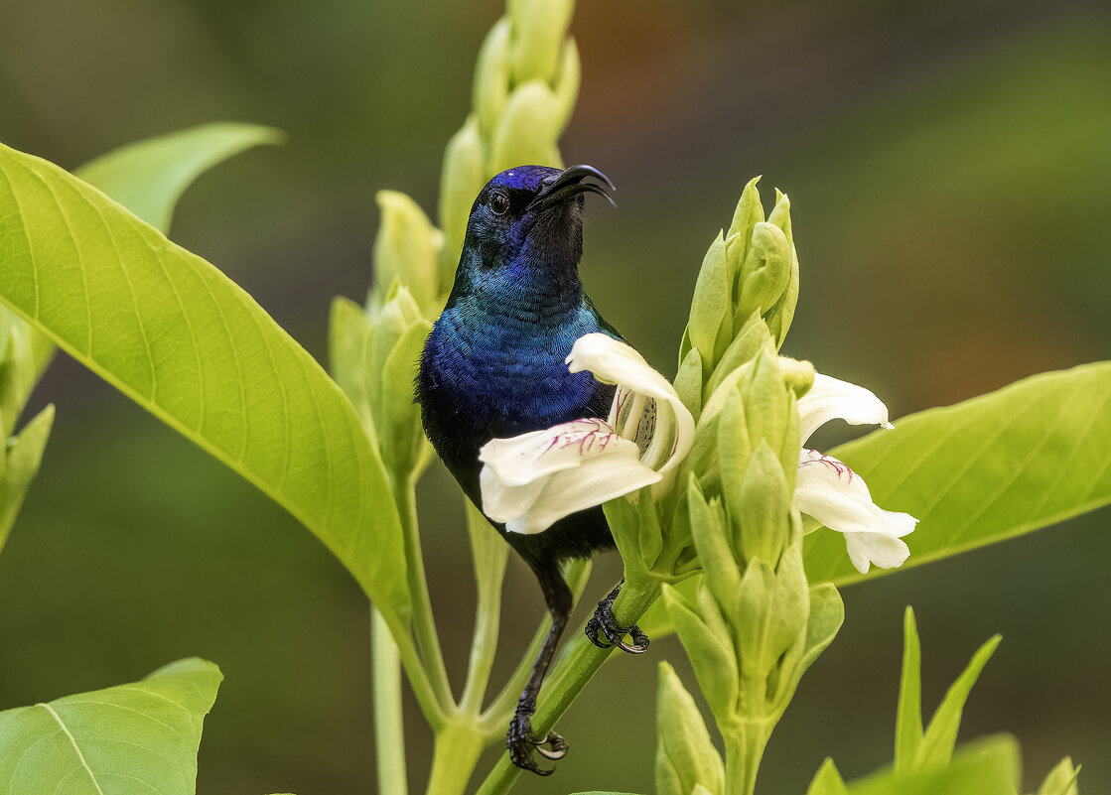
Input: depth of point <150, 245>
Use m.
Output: 0.302
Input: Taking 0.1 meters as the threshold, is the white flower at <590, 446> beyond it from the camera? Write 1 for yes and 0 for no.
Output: 1
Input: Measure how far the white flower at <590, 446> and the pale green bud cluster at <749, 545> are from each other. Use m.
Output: 0.030
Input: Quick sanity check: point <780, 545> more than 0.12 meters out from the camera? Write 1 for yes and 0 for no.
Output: 1
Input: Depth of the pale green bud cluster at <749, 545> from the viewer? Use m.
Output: 0.246
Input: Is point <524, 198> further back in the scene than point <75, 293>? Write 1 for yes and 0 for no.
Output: 1
